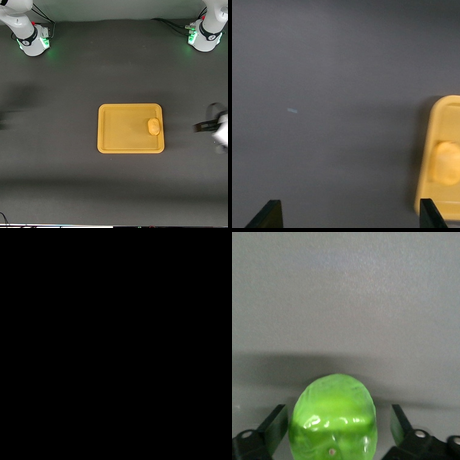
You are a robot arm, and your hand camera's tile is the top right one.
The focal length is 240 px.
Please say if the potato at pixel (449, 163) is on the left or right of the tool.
right
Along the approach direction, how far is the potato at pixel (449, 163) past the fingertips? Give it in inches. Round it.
11
